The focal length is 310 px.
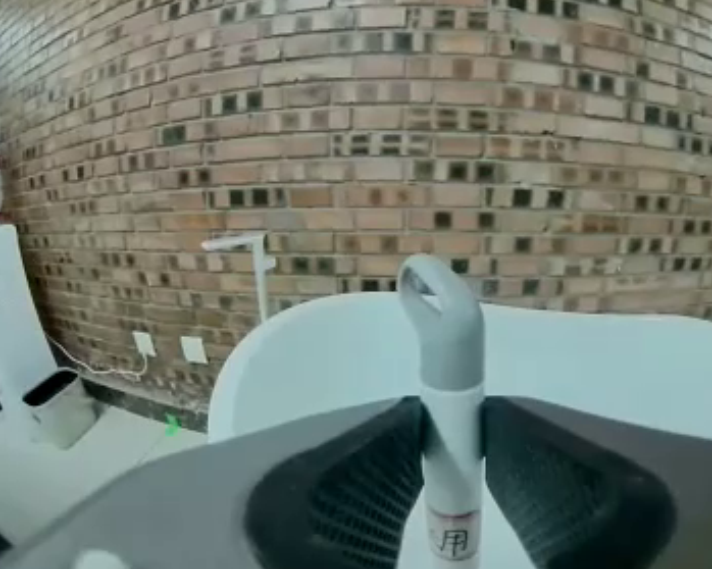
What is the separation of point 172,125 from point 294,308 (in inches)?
25.12

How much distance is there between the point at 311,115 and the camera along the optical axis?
2.239 feet

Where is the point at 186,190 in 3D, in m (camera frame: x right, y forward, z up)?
(-0.481, 0.834, 0.246)

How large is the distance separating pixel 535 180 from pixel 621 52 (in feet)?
1.356

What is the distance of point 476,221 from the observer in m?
0.684

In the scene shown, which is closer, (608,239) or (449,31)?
(449,31)

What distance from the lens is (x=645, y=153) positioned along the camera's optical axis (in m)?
0.506

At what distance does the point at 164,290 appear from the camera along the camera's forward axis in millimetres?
986

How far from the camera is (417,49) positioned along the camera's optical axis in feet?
1.871

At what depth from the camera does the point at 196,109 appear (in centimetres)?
74.2

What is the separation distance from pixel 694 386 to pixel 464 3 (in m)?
1.096

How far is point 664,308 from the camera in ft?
2.084

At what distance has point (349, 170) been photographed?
0.710 m

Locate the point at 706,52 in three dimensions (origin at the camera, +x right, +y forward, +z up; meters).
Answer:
(0.897, 0.332, 0.631)

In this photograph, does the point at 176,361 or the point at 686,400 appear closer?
the point at 686,400

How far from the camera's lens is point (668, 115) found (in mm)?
447

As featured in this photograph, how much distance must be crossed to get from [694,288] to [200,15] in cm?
164.8

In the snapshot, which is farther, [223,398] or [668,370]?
[668,370]

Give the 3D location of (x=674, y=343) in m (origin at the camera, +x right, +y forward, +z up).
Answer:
(0.836, 0.550, -0.195)

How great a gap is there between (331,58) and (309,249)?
469mm

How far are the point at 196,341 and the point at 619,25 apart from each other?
152.4cm
